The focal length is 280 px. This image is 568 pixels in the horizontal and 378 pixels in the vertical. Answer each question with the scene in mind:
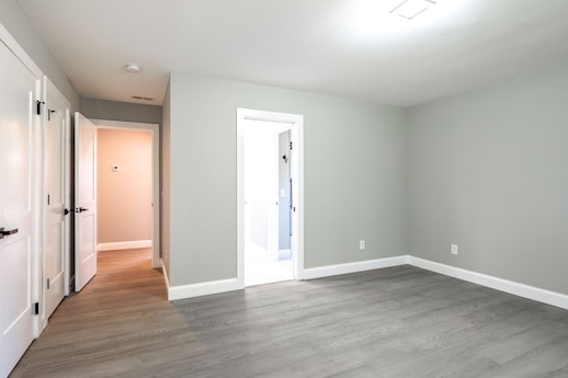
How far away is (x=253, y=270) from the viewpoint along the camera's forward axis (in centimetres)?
436

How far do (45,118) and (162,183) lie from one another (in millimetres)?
1997

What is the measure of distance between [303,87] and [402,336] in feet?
9.86

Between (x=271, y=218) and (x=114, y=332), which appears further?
(x=271, y=218)

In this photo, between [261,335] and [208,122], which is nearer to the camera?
[261,335]

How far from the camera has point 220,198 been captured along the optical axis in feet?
11.0

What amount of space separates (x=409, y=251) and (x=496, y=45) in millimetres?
3100

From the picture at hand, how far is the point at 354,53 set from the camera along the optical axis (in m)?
2.83

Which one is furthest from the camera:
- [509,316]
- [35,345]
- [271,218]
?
[271,218]

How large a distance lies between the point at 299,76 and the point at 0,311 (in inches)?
132

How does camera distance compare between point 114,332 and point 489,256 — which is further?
point 489,256

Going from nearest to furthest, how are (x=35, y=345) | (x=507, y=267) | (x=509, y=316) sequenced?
1. (x=35, y=345)
2. (x=509, y=316)
3. (x=507, y=267)

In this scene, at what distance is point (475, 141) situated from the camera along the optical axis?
392cm

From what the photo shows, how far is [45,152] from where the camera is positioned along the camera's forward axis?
235 centimetres

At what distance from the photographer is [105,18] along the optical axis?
6.99 feet

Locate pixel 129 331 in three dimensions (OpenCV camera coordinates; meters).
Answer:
(-1.37, 1.26, 2.38)

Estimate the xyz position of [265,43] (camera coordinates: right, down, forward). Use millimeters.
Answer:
(-174, -1315, 2573)

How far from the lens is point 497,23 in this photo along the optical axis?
237 centimetres

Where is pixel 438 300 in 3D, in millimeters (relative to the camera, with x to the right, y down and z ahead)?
(1702, 1251, 3244)

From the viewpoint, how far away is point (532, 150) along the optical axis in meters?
3.39

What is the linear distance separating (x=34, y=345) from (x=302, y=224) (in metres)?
2.96

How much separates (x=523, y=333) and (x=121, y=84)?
4.96 meters

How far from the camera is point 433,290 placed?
3554 mm
